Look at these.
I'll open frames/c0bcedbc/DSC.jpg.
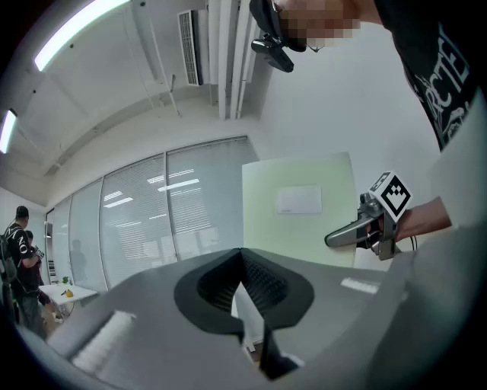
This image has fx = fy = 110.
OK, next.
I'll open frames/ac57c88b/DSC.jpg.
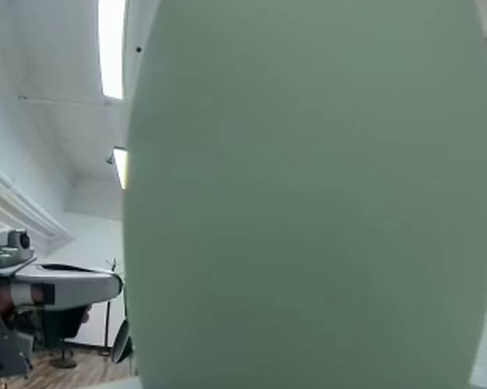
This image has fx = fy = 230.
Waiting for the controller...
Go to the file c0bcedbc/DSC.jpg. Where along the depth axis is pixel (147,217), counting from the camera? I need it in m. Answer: Pixel (147,217) sits about 1.00 m away.
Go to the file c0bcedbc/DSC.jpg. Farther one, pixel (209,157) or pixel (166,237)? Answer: It's pixel (209,157).
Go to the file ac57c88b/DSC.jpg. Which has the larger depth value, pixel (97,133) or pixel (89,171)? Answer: The farther one is pixel (89,171).
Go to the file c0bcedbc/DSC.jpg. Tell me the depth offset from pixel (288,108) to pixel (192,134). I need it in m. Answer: Depth difference is 0.34 m.
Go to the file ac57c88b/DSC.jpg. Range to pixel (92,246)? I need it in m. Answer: It's about 4.44 m away.
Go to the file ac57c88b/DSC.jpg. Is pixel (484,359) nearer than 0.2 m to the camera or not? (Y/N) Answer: N
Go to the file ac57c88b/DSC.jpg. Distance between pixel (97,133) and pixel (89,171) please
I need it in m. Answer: Straight line: 1.41 m.
